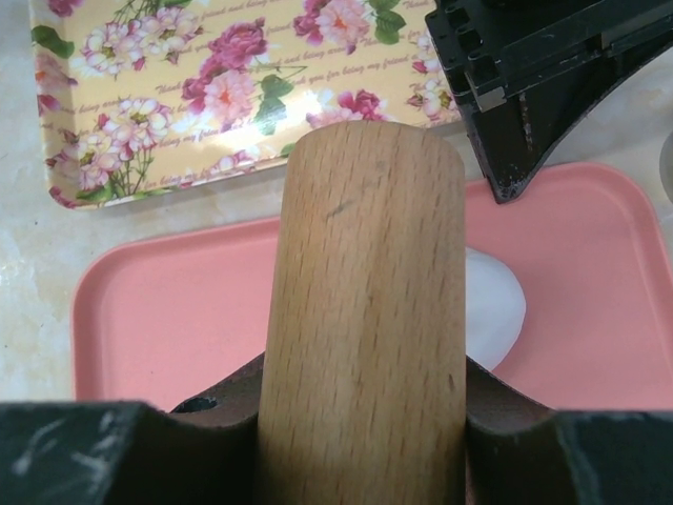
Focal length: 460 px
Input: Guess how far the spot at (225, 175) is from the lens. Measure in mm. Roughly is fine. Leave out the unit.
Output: 254
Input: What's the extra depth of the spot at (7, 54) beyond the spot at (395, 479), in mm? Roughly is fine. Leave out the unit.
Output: 244
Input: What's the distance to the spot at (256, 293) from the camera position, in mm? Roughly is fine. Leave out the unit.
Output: 249
